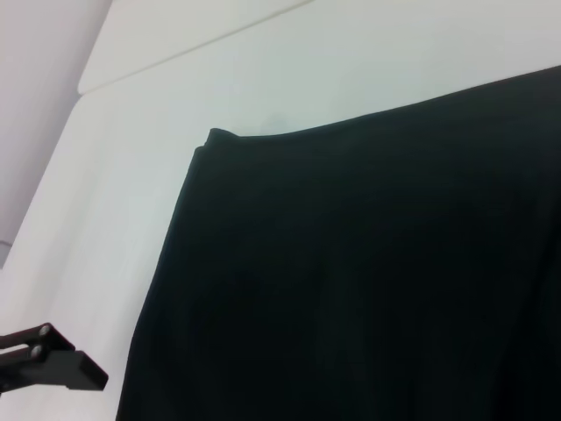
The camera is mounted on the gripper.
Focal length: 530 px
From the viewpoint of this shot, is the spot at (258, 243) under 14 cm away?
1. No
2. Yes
1. No
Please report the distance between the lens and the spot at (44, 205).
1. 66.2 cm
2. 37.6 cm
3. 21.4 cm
1. 66.2 cm
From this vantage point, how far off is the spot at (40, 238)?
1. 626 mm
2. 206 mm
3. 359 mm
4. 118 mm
1. 626 mm
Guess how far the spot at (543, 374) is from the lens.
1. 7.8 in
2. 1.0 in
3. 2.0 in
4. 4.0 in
1. 7.8 in
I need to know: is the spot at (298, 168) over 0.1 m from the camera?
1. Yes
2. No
1. Yes
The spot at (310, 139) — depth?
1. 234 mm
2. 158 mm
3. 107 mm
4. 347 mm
4. 347 mm
